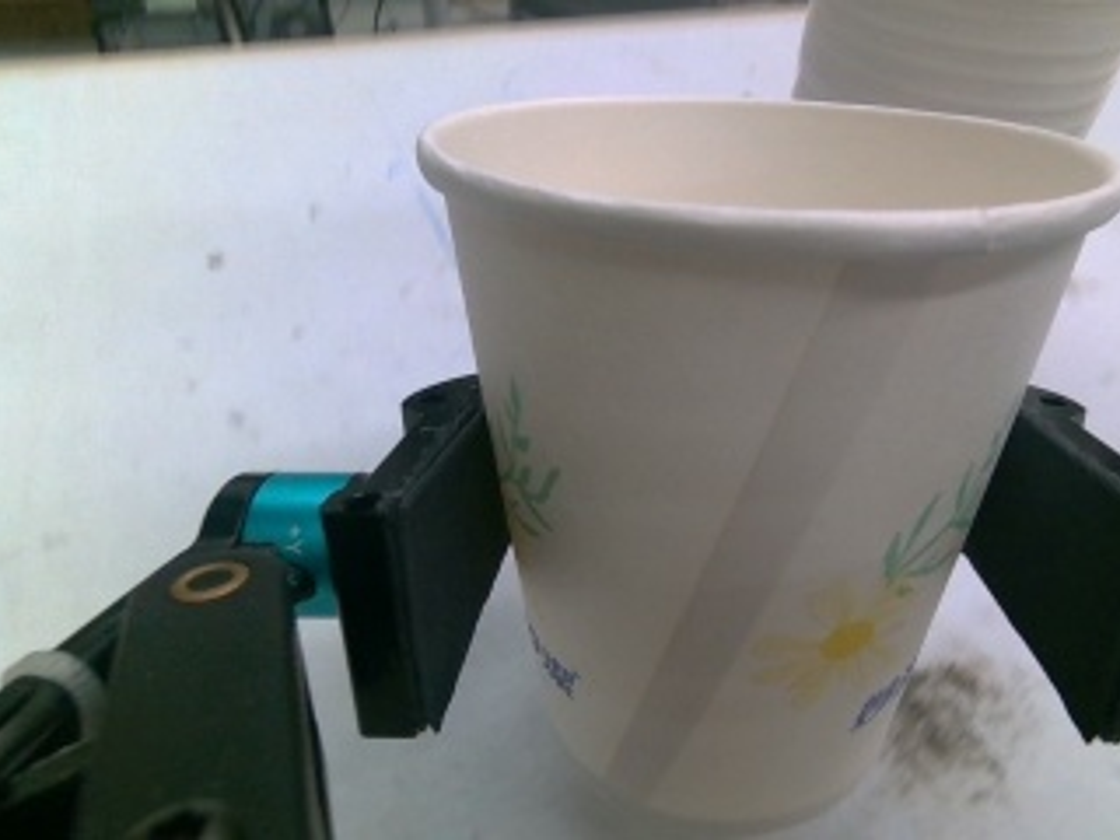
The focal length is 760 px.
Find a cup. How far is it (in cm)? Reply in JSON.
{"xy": [1002, 61], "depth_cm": 15.1}
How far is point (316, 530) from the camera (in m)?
0.08
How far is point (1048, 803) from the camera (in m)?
0.12
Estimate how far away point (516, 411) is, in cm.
7.5
